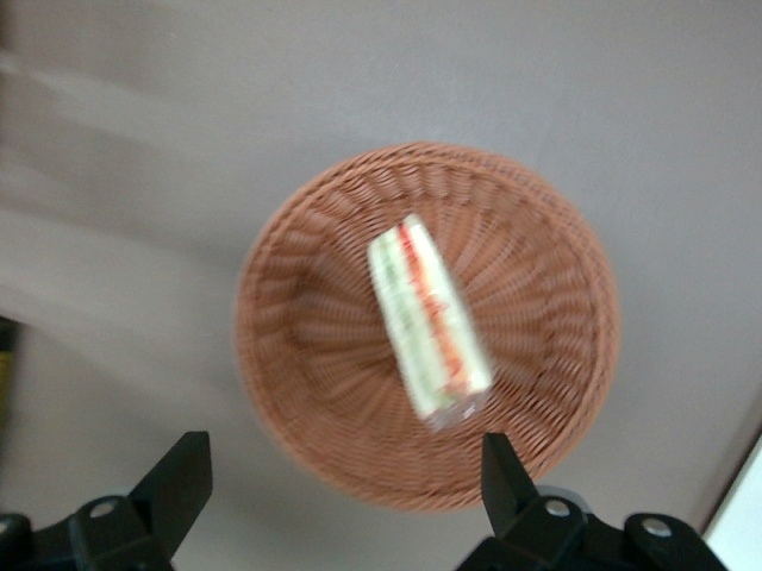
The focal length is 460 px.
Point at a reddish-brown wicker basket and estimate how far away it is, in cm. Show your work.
Position in the image: (525, 258)
Edges: (252, 401), (600, 249)
Apparent size = sqrt((600 - 252)^2 + (401 - 249)^2) = 380 px
True size ≈ 29.1 cm
Distance = focal length * true size / apparent size = 460 * 29.1 / 380 = 35.2 cm
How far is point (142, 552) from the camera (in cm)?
8.5
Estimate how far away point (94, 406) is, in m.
0.446
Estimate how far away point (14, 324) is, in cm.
43.2
